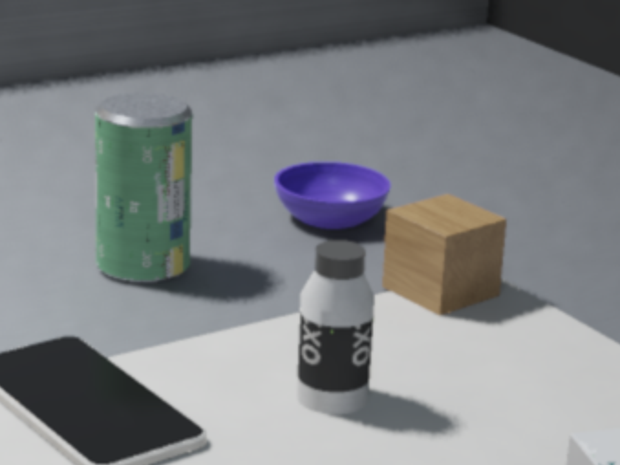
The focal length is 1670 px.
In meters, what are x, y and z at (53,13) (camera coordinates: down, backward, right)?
(-0.205, -1.601, -0.239)

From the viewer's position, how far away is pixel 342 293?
3.251 feet

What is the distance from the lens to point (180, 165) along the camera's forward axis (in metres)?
1.164

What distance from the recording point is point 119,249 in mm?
1177

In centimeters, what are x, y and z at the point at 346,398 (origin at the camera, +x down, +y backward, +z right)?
(10.0, -101.3, 2.2)

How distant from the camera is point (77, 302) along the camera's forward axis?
3.787ft

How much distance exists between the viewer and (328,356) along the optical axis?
39.43 inches

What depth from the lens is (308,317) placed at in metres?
1.001

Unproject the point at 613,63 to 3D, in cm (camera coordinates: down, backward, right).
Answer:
(-17.8, -173.8, 31.8)

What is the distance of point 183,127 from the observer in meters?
1.157

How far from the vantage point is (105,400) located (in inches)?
39.56

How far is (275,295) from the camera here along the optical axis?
1.179m
